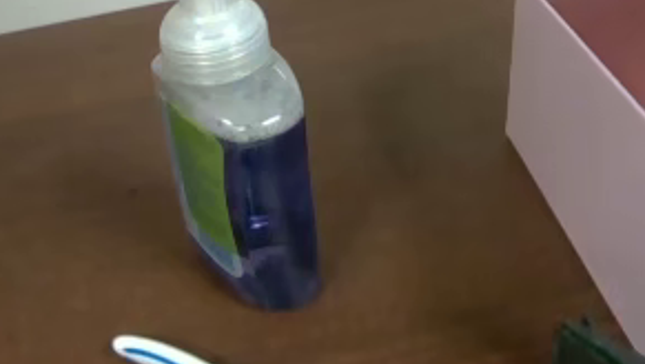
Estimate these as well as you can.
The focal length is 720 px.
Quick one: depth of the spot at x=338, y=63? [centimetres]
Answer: Depth: 49.4 cm.
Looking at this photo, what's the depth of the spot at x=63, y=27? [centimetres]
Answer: Maybe 58.5 cm.
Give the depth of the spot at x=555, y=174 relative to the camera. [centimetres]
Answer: I'd say 35.0 cm.
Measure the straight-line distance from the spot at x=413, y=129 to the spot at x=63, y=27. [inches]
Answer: Just about 13.0 in.
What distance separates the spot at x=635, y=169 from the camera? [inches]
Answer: The depth is 10.5 in.
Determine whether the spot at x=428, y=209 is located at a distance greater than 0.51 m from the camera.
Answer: no
